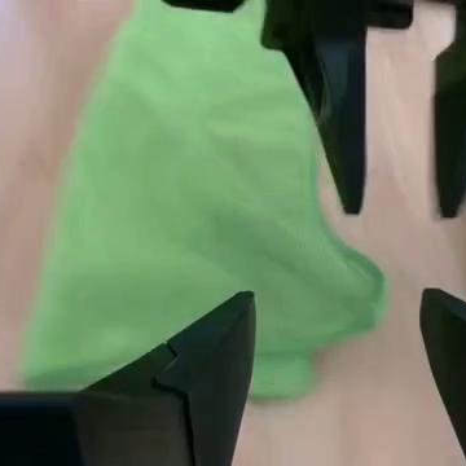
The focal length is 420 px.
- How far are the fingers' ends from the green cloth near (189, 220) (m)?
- 0.146 m
